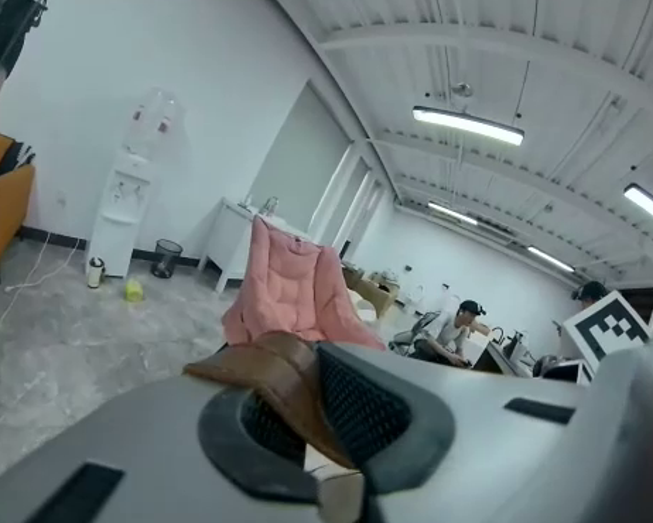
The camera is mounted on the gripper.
the spot at (443,197) observed depth: 407 cm.
the spot at (185,238) observed depth: 175 cm.
the spot at (372,280) observed depth: 381 cm.
the spot at (140,331) observed depth: 91 cm.
